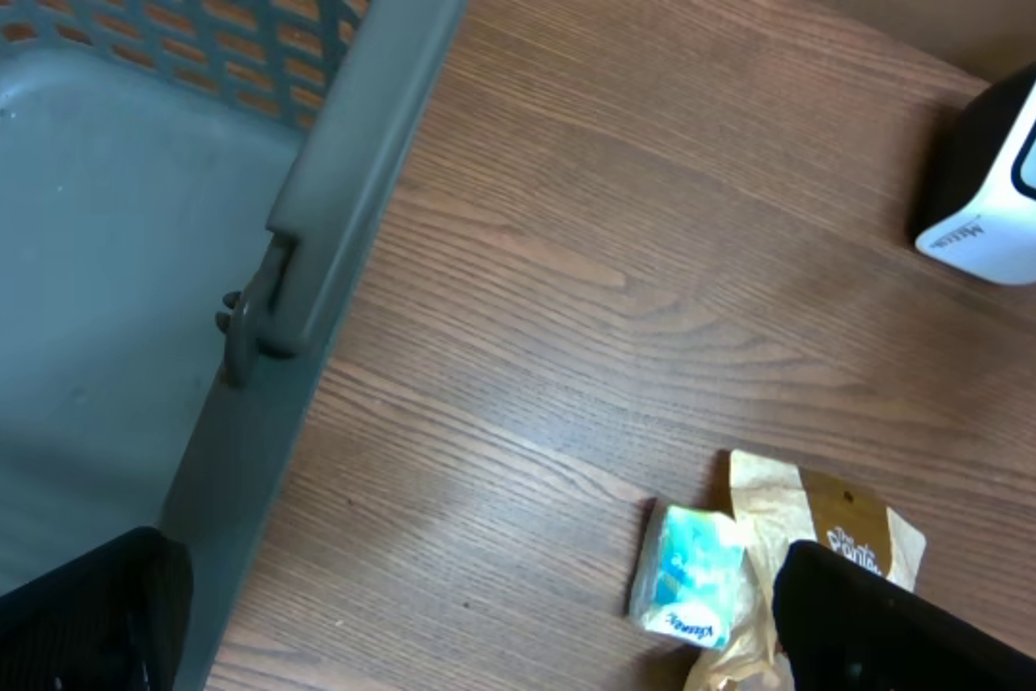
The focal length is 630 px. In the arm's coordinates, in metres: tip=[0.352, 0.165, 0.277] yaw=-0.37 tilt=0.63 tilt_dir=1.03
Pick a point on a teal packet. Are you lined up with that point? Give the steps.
Teal packet: at (685, 588)
Spot straight below the gripper: (414, 477)
Offset right in the image ~ 0.153 m
Offset up in the image ~ -0.059 m
Image right, in the arm's axes = (cos(yaw), sin(yaw)) = (cos(-0.37), sin(-0.37)) = (0.932, -0.362)
Image up, in the arm's axes = (-sin(yaw), cos(yaw)) = (0.362, 0.932)
Move = offset right * image right + offset up * image up = 0.153 * (0.932, -0.362) + (-0.059) * (0.362, 0.932) = (0.121, -0.110) m
Target = tip + move = (0.352, 0.165) + (0.121, -0.110) = (0.473, 0.055) m
Length of the move = sqrt(0.121**2 + (-0.110)**2) = 0.164 m
Lined up (within 0.02 m)? 0.164 >= 0.02, so no
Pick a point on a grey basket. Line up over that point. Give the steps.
Grey basket: at (96, 133)
Spot straight below the gripper: (414, 477)
Offset right in the image ~ -0.186 m
Offset up in the image ~ 0.189 m
Image right, in the arm's axes = (cos(yaw), sin(yaw)) = (cos(-0.37), sin(-0.37)) = (0.932, -0.362)
Image up, in the arm's axes = (-sin(yaw), cos(yaw)) = (0.362, 0.932)
Move = offset right * image right + offset up * image up = -0.186 * (0.932, -0.362) + 0.189 * (0.362, 0.932) = (-0.105, 0.243) m
Target = tip + move = (0.352, 0.165) + (-0.105, 0.243) = (0.247, 0.408) m
Length of the move = sqrt((-0.105)**2 + 0.243**2) = 0.265 m
Lined up before the move (within 0.02 m)? 0.265 >= 0.02, so no
